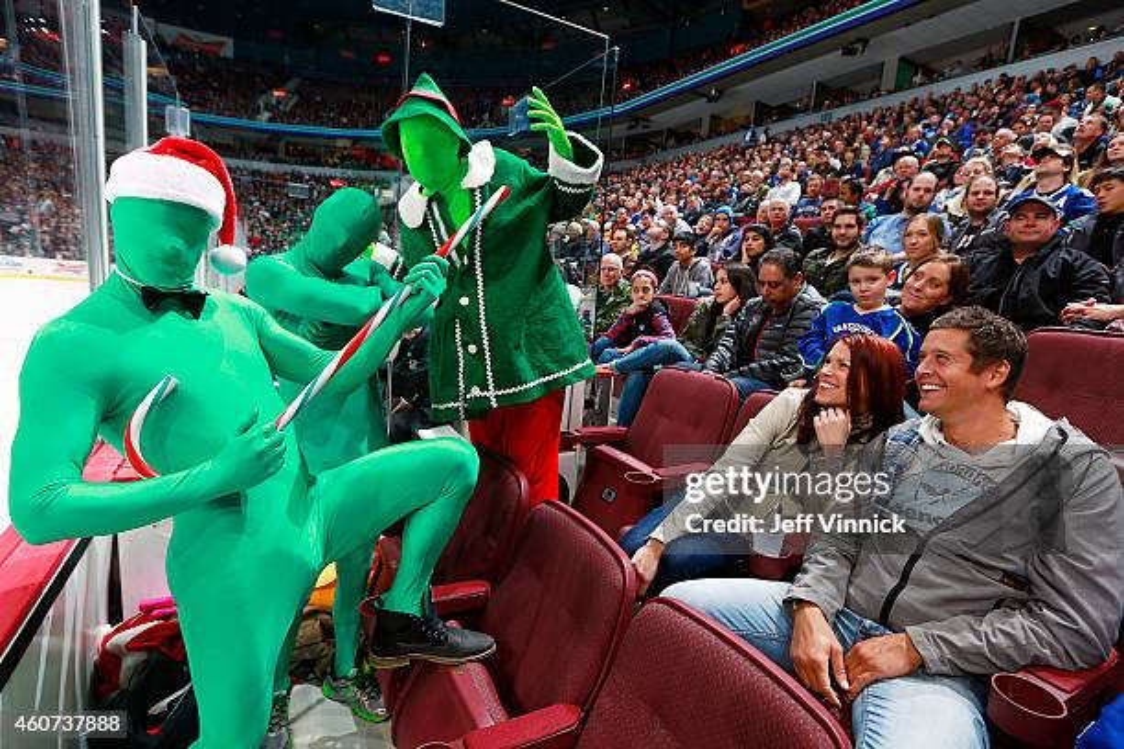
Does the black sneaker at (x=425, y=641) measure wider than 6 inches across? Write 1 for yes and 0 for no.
0

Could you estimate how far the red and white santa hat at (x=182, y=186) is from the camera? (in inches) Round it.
roughly 54 inches

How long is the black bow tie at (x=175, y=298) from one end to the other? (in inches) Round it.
roughly 5 inches

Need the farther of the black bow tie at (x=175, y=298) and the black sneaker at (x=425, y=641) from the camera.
the black sneaker

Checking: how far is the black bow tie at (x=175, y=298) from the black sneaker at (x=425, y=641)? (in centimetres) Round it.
roughly 92 centimetres

